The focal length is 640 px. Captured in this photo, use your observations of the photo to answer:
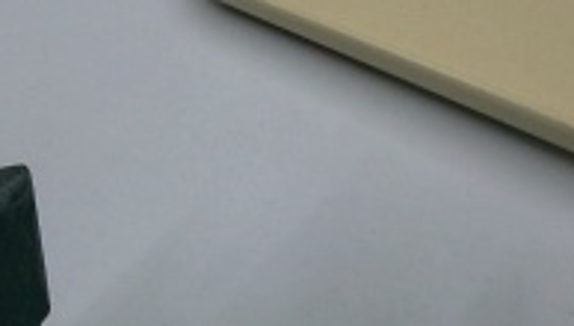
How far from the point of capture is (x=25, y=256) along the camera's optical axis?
8.6 centimetres

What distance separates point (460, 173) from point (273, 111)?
0.055 meters

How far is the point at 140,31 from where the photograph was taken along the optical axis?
0.722ft

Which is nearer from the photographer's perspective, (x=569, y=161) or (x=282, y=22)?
(x=569, y=161)

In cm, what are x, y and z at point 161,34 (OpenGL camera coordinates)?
(-4.2, 4.2, -21.7)

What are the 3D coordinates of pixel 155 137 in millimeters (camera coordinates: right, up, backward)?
(-38, 7, -184)

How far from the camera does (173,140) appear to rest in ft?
0.597

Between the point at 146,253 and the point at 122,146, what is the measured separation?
0.131 feet

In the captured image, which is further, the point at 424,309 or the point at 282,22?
the point at 282,22

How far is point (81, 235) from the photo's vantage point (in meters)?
0.163

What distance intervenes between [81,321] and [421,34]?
0.123 m

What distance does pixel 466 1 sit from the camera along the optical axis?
199 mm

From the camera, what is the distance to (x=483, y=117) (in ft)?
0.561

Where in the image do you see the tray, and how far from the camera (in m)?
[531,4], 0.194 m

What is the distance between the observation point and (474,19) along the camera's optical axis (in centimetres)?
19.3

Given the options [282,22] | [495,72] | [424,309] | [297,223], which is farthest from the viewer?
[282,22]

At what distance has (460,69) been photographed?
0.180 metres

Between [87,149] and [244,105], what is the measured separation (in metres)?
0.047
